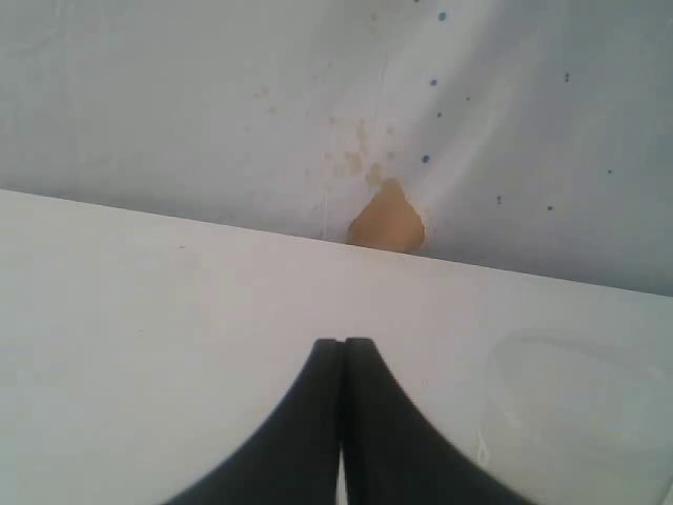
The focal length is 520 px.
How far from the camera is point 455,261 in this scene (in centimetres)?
76.3

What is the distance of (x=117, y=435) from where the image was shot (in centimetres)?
34.0

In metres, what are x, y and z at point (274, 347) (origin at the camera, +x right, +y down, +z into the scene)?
(-0.052, 0.104, 0.453)

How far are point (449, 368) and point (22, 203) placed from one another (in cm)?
55.7

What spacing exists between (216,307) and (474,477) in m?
0.455

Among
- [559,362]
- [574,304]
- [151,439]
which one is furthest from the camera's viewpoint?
[574,304]

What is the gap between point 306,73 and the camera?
2.157 feet

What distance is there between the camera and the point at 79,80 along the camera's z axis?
66.6 centimetres

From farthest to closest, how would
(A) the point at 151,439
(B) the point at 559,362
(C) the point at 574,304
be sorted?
(C) the point at 574,304
(B) the point at 559,362
(A) the point at 151,439

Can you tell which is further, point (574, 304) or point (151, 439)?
point (574, 304)

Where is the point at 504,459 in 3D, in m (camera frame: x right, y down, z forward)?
(0.121, 0.164, 0.373)

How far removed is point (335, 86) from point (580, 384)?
436 millimetres

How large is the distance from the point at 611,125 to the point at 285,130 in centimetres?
42.5

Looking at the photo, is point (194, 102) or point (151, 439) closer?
point (151, 439)

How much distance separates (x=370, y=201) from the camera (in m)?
0.733

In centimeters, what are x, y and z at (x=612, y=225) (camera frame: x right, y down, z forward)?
(38.9, -0.5, 73.1)

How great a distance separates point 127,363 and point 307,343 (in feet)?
0.491

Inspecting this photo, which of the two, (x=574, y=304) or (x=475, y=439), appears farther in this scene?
(x=574, y=304)

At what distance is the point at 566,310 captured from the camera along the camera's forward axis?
23.91 inches

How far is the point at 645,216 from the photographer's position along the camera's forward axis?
2.372 feet

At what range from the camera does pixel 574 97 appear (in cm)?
66.7

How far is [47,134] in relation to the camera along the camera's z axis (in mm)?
697

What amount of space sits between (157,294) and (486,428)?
321mm
